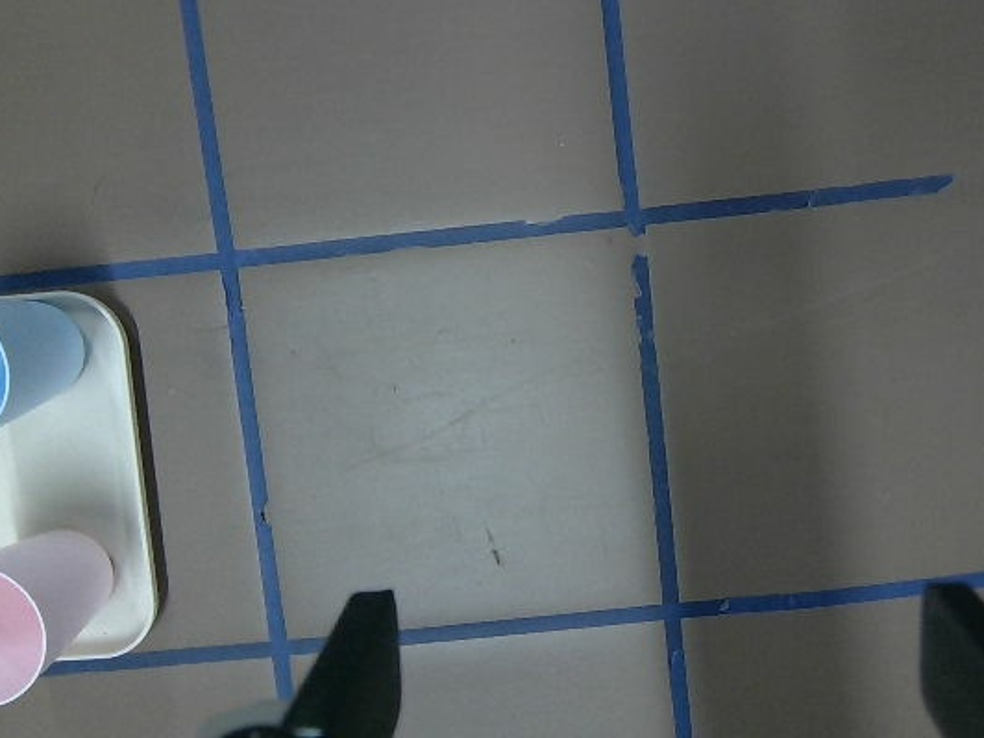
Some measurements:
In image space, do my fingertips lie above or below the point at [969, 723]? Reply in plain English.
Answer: The fingertips appear above the point at [969, 723] in the 2D image.
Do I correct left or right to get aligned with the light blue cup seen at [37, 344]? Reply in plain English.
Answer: Looks like left.
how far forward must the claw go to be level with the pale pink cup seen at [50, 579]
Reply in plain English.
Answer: About 28.1 cm, forward only.
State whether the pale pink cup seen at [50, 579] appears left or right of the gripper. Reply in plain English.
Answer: Left, no doubt.
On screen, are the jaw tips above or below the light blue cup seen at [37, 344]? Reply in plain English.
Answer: In the shot, the jaw tips are below the light blue cup seen at [37, 344].
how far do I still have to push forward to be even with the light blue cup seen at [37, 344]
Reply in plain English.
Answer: The light blue cup seen at [37, 344] is 29.5 cm ahead.
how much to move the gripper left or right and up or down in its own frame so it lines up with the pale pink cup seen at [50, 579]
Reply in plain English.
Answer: The in-plane displacement from the gripper axis to the pale pink cup seen at [50, 579] amounts to 30.1 cm left and 12.6 cm down.
